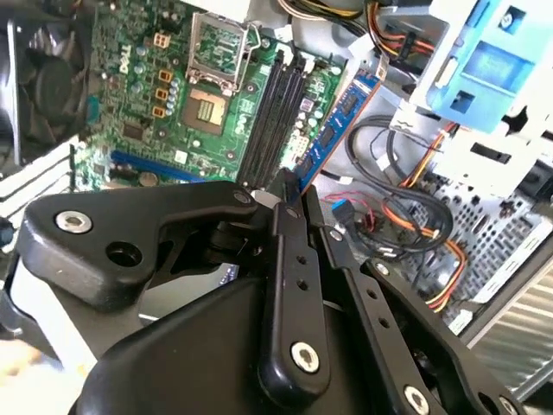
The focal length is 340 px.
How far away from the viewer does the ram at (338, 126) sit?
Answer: Approx. 14.4 centimetres
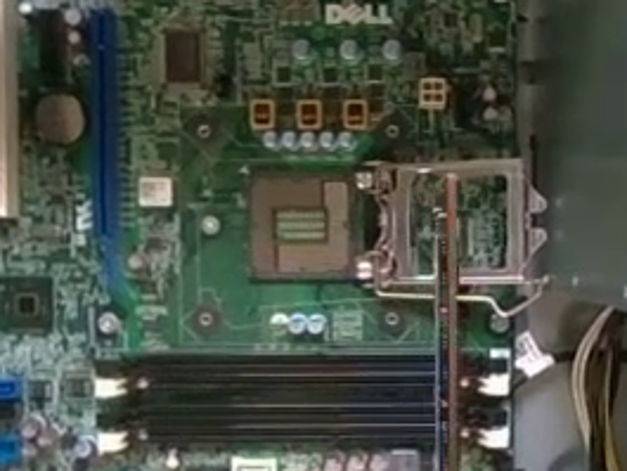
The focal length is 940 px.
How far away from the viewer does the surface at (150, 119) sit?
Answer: Approx. 38.1 centimetres
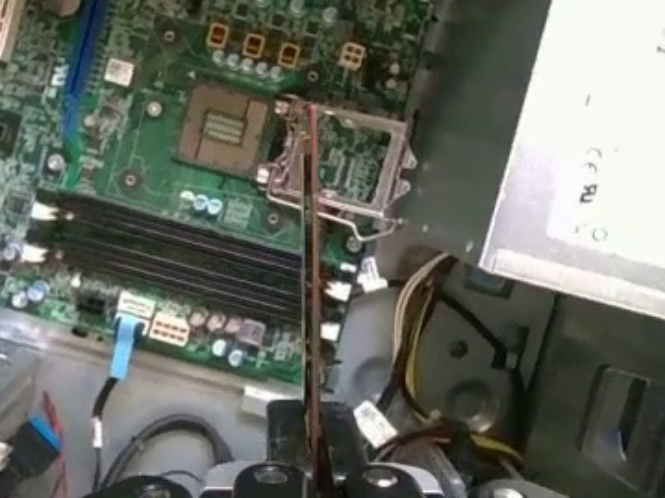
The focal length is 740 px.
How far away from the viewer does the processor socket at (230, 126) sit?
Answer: Approx. 36.3 centimetres
